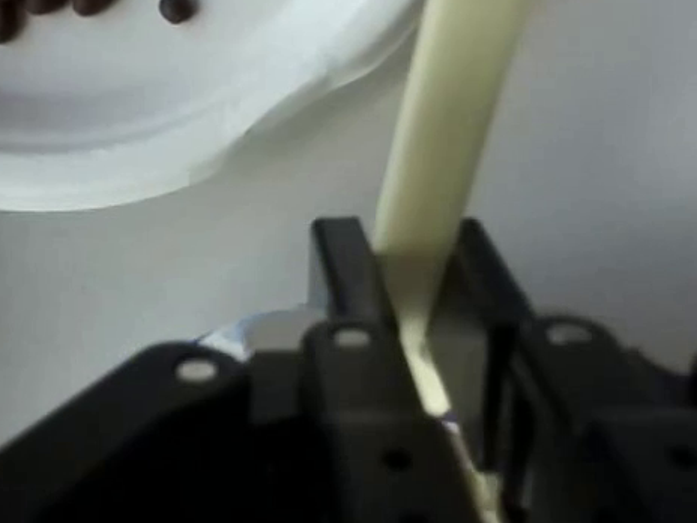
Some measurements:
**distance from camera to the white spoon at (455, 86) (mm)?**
140 millimeters

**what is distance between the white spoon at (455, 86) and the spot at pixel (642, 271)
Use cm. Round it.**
13 centimeters

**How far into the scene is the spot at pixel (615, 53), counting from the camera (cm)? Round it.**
26 centimeters

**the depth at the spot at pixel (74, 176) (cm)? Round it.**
25 centimeters

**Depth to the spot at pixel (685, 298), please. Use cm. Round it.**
26 centimeters

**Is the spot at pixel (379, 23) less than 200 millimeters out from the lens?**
no

